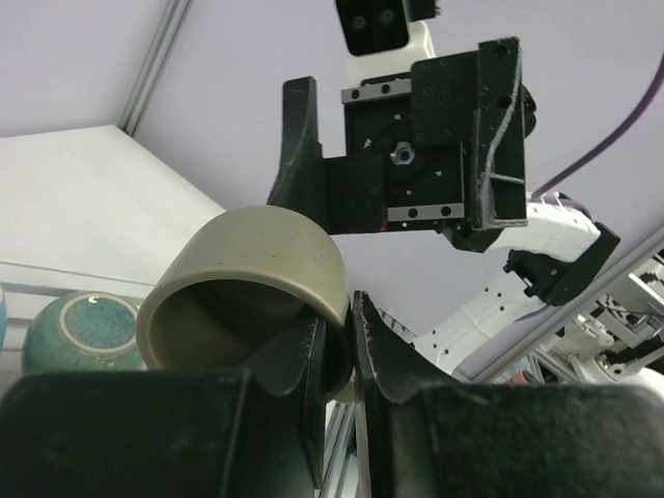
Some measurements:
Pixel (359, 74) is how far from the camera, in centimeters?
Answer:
26.4 centimeters
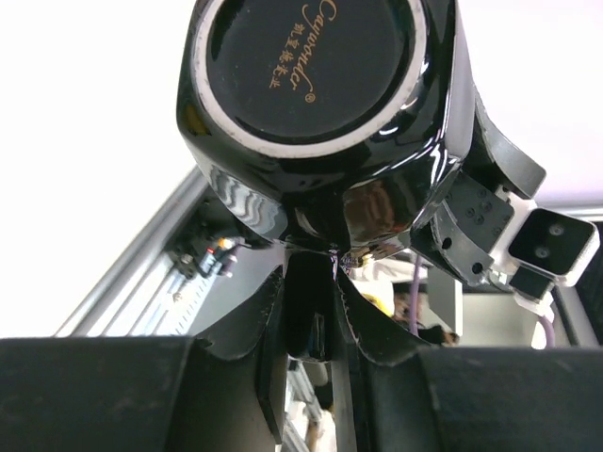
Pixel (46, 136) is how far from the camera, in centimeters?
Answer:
32.9 centimeters
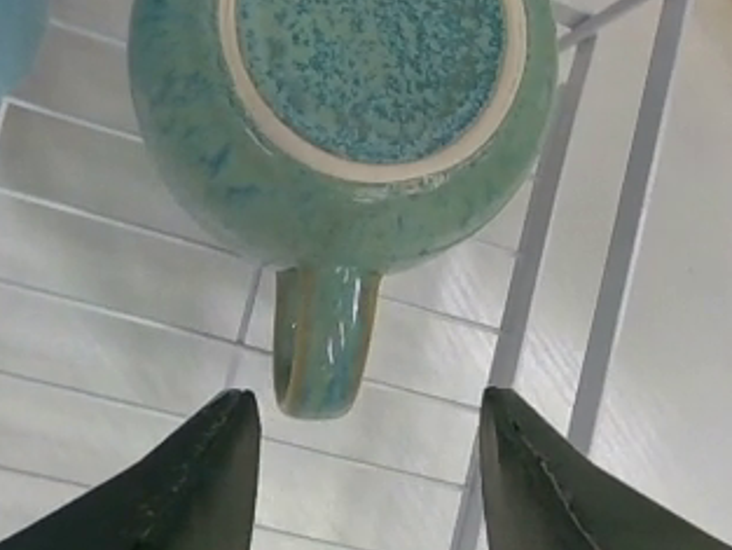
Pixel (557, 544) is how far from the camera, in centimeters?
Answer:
8.9 centimeters
